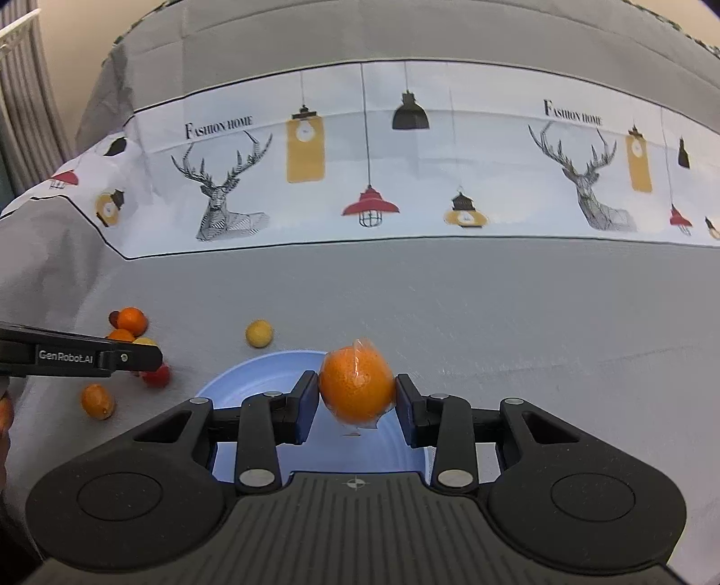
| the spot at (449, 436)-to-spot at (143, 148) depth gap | 0.42 meters |
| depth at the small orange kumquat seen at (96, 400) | 0.25 meters |
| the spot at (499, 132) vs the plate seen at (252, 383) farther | the spot at (499, 132) |
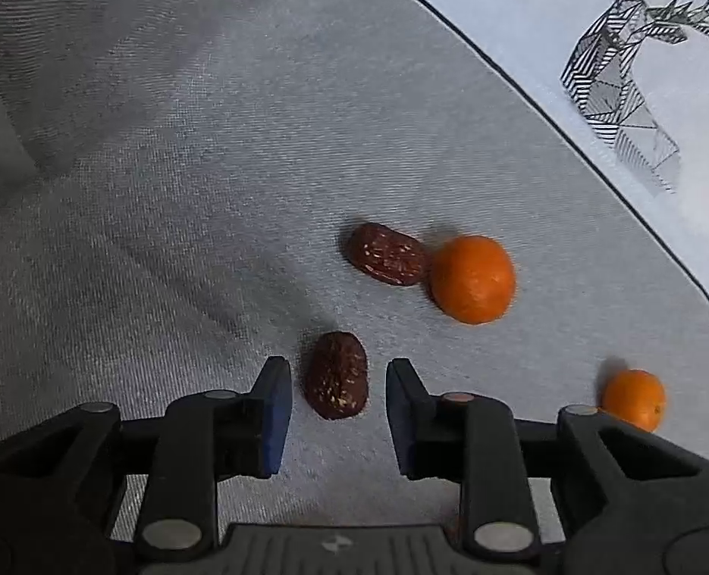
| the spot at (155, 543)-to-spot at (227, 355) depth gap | 0.14 meters |
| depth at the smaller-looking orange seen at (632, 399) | 0.27 meters |
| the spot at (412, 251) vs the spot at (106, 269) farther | the spot at (412, 251) |
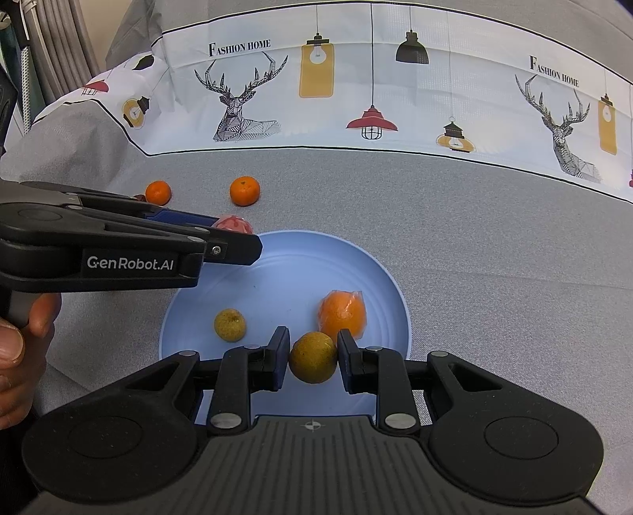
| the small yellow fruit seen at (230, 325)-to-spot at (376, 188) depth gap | 0.13 meters |
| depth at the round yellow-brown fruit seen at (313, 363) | 0.12 meters |
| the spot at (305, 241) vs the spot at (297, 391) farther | the spot at (305, 241) |
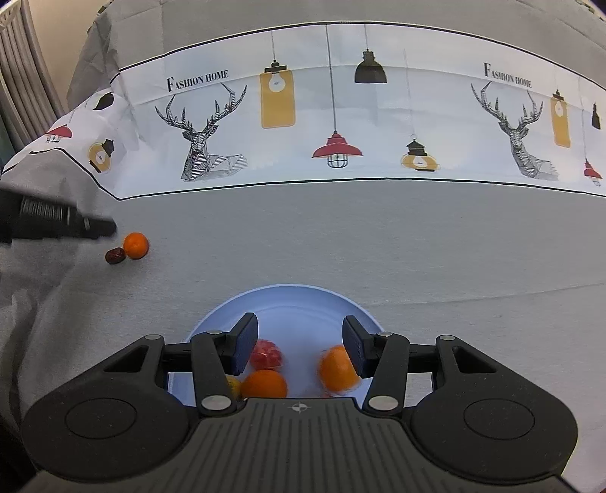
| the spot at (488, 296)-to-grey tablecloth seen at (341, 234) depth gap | 0.08 meters |
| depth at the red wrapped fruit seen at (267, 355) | 0.23 meters |
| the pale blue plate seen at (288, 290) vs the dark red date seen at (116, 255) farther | the dark red date |
